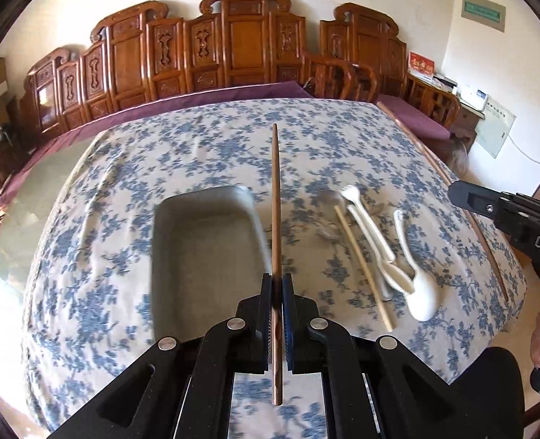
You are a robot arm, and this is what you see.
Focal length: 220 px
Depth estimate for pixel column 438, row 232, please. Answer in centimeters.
30.0 cm.
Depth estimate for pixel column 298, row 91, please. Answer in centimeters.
101.3 cm.
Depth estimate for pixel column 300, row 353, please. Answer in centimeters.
6.8 cm.
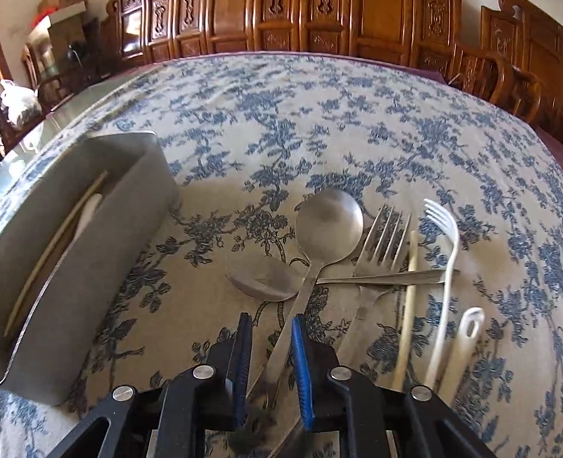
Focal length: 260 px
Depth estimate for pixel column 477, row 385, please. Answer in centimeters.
9.9 cm.
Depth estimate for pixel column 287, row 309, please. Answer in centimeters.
13.8 cm.
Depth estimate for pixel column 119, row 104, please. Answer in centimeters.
40.4 cm.
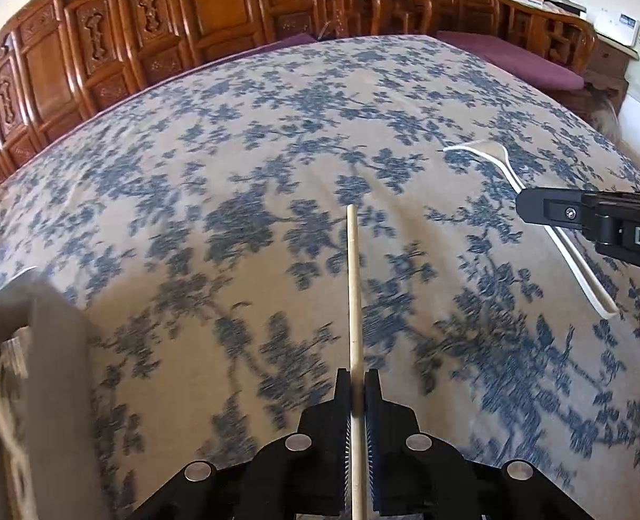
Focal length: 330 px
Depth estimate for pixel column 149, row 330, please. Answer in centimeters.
16.6 cm.
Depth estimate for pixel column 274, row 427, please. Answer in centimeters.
12.6 cm.
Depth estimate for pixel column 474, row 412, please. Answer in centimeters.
11.8 cm.
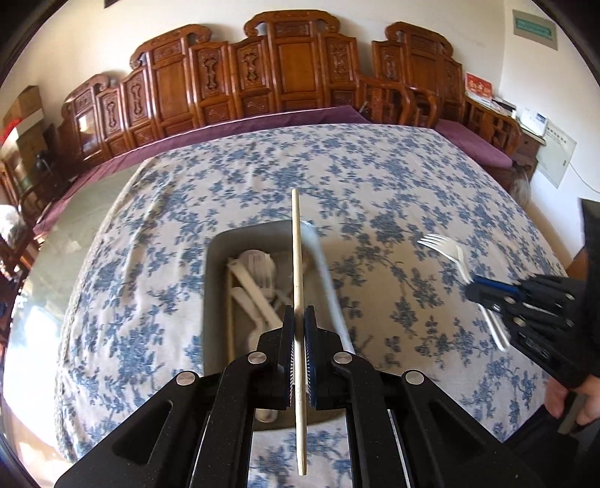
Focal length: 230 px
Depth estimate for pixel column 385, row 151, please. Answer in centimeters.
48.7 cm.
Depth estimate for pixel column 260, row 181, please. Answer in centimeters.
41.3 cm.
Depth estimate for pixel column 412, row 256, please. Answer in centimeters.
28.6 cm.
